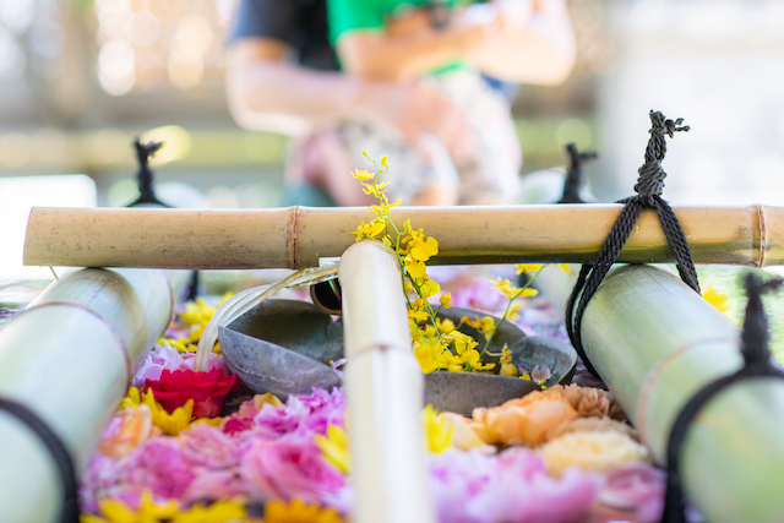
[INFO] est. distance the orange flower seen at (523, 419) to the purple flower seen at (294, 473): 15.8 centimeters.
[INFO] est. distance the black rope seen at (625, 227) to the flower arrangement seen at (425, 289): 16.4 centimeters.
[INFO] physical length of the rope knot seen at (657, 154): 6.4 centimeters.
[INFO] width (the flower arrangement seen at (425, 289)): 12.3 centimeters.
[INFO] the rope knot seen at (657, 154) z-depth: 66.4 centimeters.
